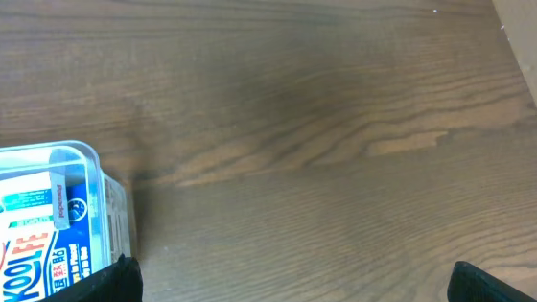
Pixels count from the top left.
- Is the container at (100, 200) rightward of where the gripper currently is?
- No
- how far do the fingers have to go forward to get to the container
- 13.5 cm
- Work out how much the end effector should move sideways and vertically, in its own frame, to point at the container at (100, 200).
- 15.1 cm to the left, 4.9 cm down
